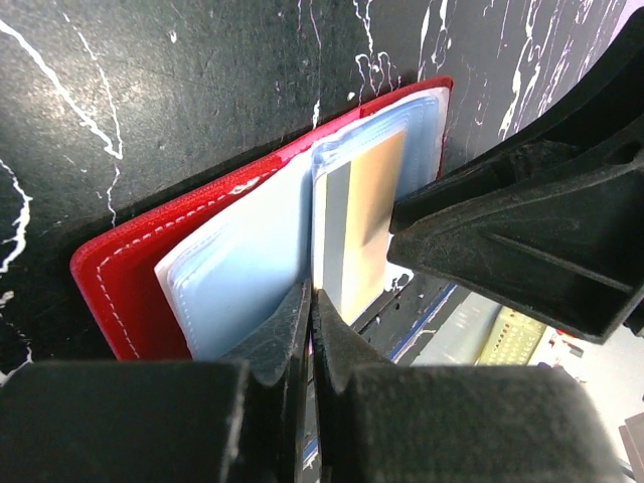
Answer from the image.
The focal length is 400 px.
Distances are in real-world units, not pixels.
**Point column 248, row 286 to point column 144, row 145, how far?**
51 mm.

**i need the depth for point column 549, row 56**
315 mm.

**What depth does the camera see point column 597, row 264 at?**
134 mm.

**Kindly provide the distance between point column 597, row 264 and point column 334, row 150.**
98 mm.

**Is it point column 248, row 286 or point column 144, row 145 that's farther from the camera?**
Point column 248, row 286.

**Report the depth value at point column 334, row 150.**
126 mm.

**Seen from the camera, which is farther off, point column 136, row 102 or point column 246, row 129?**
Point column 246, row 129.

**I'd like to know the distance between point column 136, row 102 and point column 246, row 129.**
31 mm.

